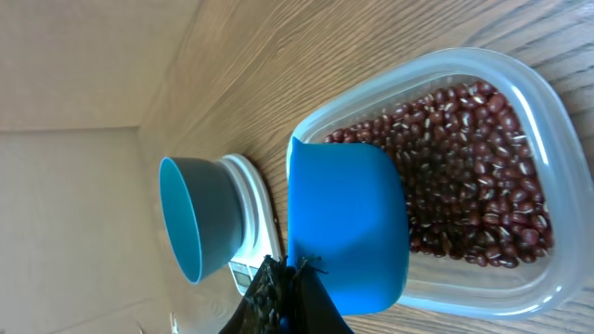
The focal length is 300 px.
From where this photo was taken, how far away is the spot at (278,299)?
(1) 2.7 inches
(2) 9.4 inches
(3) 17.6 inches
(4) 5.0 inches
(1) 2.7 inches

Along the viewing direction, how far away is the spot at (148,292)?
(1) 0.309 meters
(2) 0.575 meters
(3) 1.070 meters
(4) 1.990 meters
(3) 1.070 meters

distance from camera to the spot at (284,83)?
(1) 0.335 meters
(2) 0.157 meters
(1) 0.335 meters

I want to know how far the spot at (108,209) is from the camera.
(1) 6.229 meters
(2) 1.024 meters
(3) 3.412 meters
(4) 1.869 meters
(2) 1.024 meters

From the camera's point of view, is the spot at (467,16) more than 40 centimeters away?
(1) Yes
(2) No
(2) No

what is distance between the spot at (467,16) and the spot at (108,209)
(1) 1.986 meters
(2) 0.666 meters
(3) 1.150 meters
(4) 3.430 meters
(3) 1.150 meters

